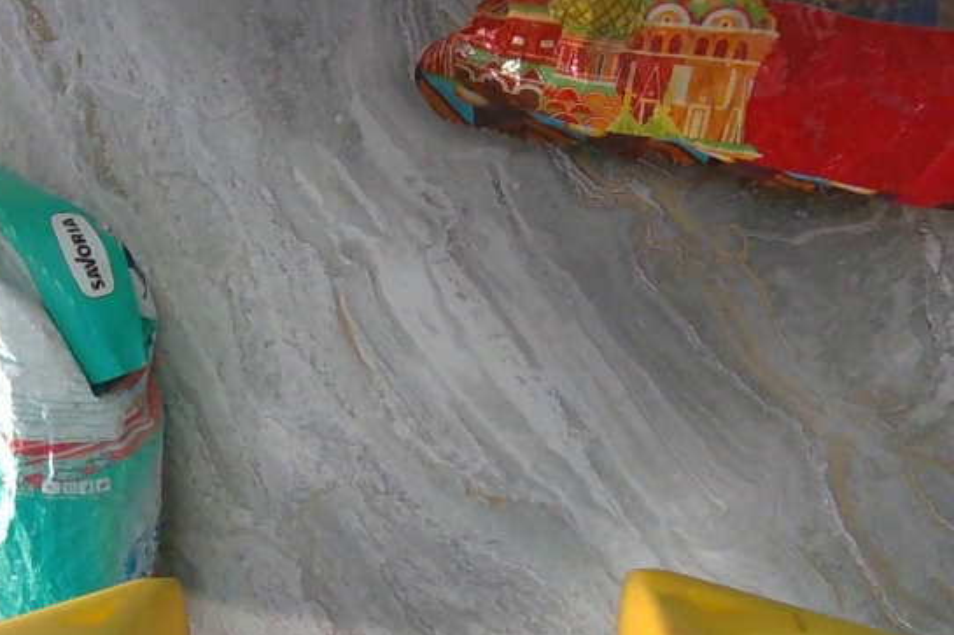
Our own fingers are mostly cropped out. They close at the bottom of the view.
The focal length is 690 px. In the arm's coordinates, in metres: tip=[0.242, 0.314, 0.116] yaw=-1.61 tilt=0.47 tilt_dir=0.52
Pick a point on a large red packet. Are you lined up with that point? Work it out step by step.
Large red packet: at (785, 51)
Spot straight below the gripper: (496, 460)
Offset right in the image ~ 0.061 m
Offset up in the image ~ 0.088 m
Image right, in the arm's axes = (cos(yaw), sin(yaw)) = (cos(-1.61), sin(-1.61)) = (-0.039, -0.999)
Image up, in the arm's axes = (-sin(yaw), cos(yaw)) = (0.999, -0.039)
Move = offset right * image right + offset up * image up = 0.061 * (-0.039, -0.999) + 0.088 * (0.999, -0.039) = (0.086, -0.064) m
Target = tip + move = (0.242, 0.314) + (0.086, -0.064) = (0.328, 0.250) m
Distance to move = sqrt(0.086**2 + (-0.064)**2) = 0.107 m
Lined up (within 0.02 m)? 0.107 >= 0.02, so no
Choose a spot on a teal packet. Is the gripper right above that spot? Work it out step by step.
Teal packet: at (18, 392)
Spot straight below the gripper: (496, 460)
Offset right in the image ~ -0.105 m
Offset up in the image ~ 0.024 m
Image right, in the arm's axes = (cos(yaw), sin(yaw)) = (cos(-1.61), sin(-1.61)) = (-0.039, -0.999)
Image up, in the arm's axes = (-sin(yaw), cos(yaw)) = (0.999, -0.039)
Move = offset right * image right + offset up * image up = -0.105 * (-0.039, -0.999) + 0.024 * (0.999, -0.039) = (0.028, 0.104) m
Target = tip + move = (0.242, 0.314) + (0.028, 0.104) = (0.270, 0.418) m
Distance to move = sqrt(0.028**2 + 0.104**2) = 0.108 m
Lined up (within 0.02 m)? 0.108 >= 0.02, so no
